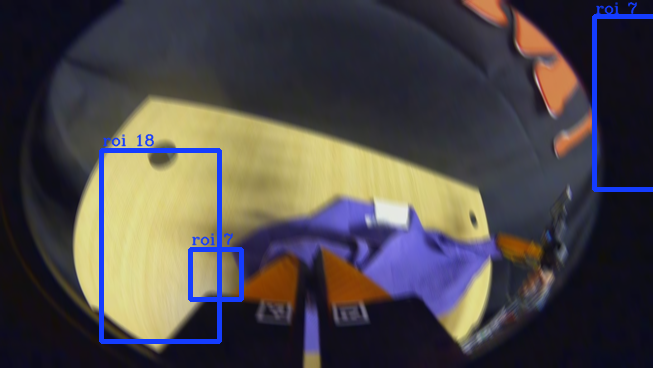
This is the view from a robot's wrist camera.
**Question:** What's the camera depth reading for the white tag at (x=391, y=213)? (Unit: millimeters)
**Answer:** approx. 393mm

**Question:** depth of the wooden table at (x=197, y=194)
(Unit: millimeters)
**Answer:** approx. 277mm

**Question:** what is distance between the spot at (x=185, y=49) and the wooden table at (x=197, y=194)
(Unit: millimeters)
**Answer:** approx. 281mm

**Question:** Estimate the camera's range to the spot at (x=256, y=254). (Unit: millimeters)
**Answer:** approx. 260mm

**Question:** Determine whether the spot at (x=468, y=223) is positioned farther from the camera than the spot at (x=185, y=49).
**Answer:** yes

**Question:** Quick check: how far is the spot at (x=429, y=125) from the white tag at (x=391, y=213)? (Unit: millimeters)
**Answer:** approx. 216mm

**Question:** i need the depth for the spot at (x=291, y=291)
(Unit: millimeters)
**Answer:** approx. 87mm

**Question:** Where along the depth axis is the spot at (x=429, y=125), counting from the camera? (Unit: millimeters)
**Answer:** approx. 305mm

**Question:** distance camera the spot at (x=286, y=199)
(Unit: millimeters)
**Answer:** approx. 338mm

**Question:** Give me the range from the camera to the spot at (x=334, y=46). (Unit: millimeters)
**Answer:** approx. 183mm

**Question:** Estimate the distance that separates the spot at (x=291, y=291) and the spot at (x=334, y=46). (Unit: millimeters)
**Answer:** approx. 276mm

